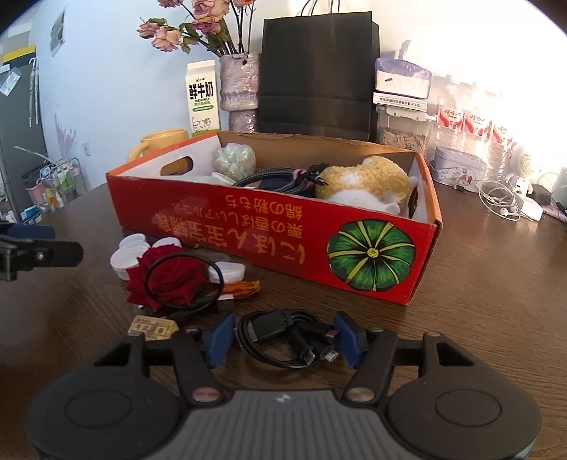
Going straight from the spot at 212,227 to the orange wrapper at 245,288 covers 6.3 centimetres.
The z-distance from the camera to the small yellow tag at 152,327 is 15.0 centimetres.
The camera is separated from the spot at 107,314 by 17.2 centimetres.
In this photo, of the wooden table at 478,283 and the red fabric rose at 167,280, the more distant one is the wooden table.
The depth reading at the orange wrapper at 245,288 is 18.5 centimetres.
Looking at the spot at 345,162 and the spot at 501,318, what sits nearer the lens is the spot at 501,318.
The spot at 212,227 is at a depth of 21.2 centimetres.
